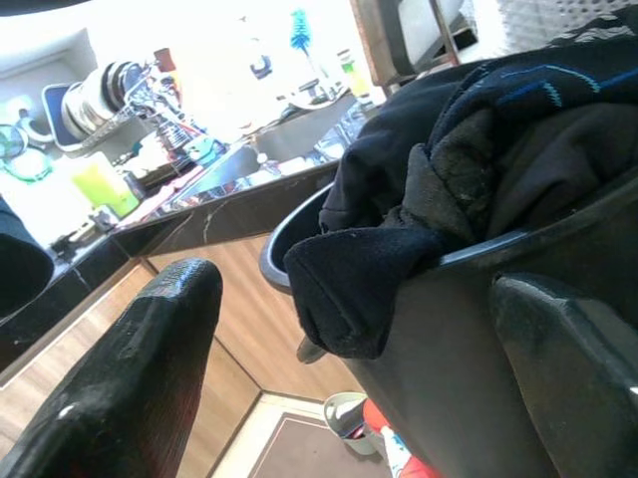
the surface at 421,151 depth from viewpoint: 206 mm.
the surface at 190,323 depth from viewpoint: 78 mm.
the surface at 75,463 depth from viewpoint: 53 mm.
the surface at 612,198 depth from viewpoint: 151 mm.
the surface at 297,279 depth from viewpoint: 177 mm.
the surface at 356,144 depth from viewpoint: 265 mm.
